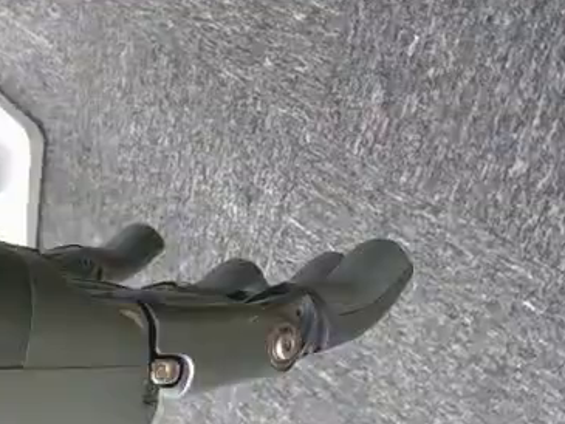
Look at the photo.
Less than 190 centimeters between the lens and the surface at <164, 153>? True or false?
True
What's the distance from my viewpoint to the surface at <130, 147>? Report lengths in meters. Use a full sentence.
Looking through the camera, the surface at <130, 147> is about 0.956 meters away.
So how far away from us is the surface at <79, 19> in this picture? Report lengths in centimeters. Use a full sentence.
In this image, the depth of the surface at <79, 19> is roughly 93.7 centimeters.
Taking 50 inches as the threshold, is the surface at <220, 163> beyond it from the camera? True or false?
False
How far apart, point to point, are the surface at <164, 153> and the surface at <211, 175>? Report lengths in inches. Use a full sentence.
The vector from the surface at <164, 153> to the surface at <211, 175> has a length of 3.4 inches.
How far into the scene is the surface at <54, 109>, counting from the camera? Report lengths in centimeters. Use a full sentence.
The surface at <54, 109> has a depth from the camera of 104.1 centimeters.
